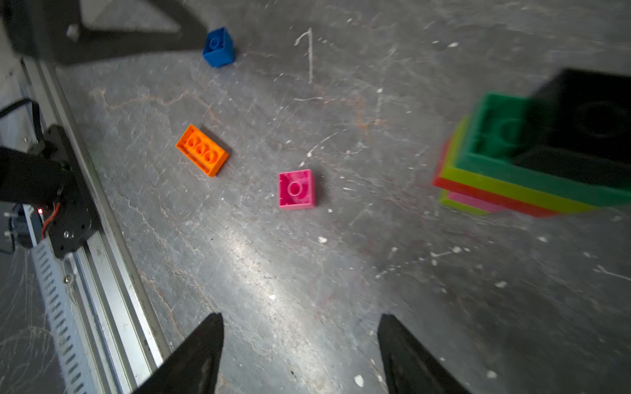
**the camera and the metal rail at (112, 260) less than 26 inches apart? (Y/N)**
Y

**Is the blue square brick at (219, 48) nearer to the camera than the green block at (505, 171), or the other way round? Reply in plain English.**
The green block.

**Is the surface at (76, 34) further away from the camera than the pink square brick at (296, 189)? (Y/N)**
N

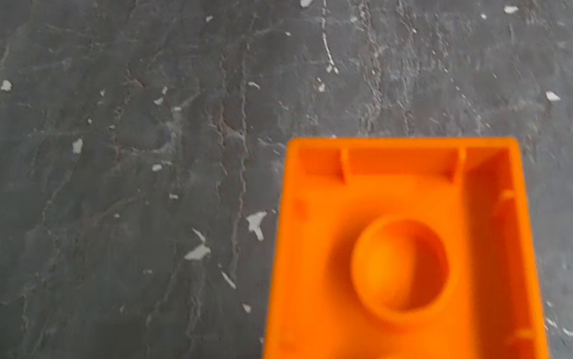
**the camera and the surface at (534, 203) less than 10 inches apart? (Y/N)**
Y

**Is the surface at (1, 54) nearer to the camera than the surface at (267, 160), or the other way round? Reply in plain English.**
The surface at (267, 160).

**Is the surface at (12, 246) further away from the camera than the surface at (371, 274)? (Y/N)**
Y

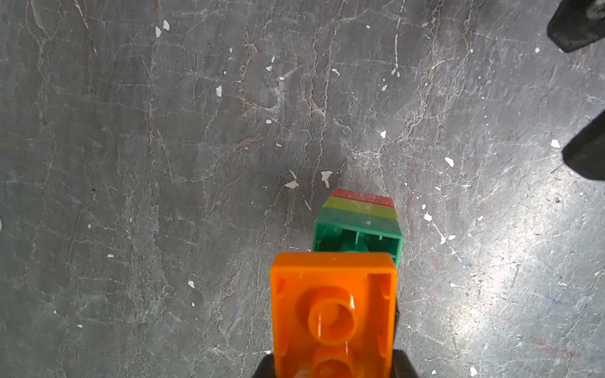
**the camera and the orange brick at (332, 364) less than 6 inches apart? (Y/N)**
Y

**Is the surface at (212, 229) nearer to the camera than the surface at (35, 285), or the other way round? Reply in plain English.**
The surface at (212, 229).

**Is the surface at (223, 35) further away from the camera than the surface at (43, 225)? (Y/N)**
N

